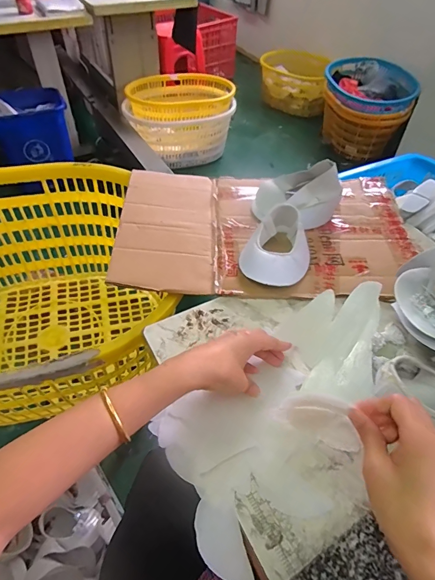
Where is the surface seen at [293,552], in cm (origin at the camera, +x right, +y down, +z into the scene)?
(7.5, 25.9, 35.8)

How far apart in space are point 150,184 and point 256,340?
0.42 m

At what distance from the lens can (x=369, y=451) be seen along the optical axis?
32.5 cm

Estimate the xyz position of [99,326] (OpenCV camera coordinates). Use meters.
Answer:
(-0.276, 0.087, 0.873)

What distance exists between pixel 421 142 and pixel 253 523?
7.303ft

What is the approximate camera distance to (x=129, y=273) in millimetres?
575

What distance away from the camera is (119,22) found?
2112mm

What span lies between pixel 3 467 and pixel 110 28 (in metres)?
2.48

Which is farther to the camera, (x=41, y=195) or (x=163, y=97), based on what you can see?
(x=163, y=97)

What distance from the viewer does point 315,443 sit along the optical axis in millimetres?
424

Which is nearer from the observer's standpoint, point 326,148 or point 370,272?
point 370,272

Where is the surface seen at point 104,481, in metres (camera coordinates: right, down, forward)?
(-0.337, 0.571, 1.092)

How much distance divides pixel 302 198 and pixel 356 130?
1.97 metres

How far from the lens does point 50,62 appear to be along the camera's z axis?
1.99 metres

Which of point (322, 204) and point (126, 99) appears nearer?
point (322, 204)

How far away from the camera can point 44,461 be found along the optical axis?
30.8 cm

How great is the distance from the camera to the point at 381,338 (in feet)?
1.69

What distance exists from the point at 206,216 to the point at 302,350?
32.8 centimetres

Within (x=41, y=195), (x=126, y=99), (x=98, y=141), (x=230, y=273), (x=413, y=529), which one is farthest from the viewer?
(x=98, y=141)

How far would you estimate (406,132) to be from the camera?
2030 millimetres

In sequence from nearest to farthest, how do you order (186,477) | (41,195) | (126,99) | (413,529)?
1. (413,529)
2. (186,477)
3. (41,195)
4. (126,99)

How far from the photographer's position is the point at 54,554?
87.0 cm

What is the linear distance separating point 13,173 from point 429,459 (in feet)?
2.74
